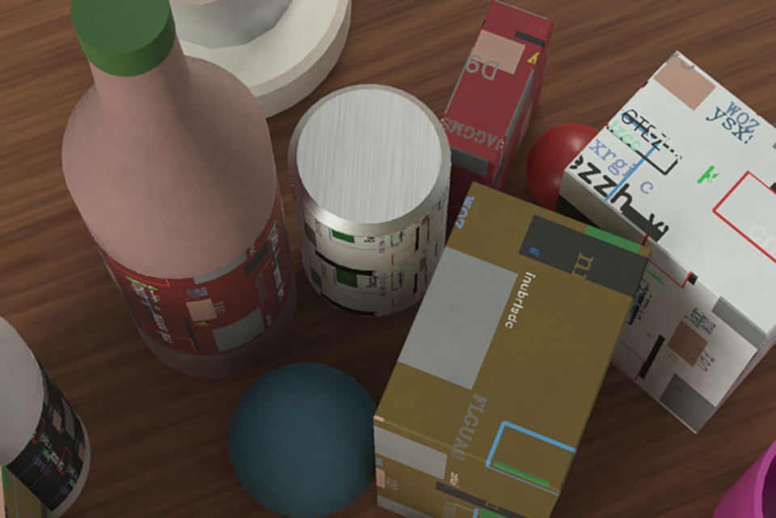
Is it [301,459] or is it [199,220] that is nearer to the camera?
[199,220]

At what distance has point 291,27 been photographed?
0.830 m

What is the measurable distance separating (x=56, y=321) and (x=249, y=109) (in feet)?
0.737

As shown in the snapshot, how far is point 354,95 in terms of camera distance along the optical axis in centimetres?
72.5

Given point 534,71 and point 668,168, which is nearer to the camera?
point 668,168

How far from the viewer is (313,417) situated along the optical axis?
0.740 metres

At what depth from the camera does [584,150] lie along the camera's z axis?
2.210 ft

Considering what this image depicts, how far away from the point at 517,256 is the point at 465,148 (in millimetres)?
117

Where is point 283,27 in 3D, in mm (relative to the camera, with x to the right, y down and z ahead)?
(-49, -107, 830)

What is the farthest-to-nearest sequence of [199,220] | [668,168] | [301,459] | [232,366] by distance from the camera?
[232,366] → [301,459] → [668,168] → [199,220]

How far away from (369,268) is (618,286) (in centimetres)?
13.8

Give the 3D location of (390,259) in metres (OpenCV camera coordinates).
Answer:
(0.001, 0.000, 0.741)

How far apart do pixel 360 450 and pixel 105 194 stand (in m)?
0.183

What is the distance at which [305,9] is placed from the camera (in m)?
0.833

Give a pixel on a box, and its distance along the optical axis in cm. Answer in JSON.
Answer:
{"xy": [495, 99], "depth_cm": 76.5}

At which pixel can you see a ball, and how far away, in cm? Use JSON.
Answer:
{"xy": [304, 440], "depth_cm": 73.7}

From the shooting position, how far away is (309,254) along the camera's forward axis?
77.4 centimetres

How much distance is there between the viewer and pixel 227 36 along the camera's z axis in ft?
2.681

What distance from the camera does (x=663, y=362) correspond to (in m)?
0.760
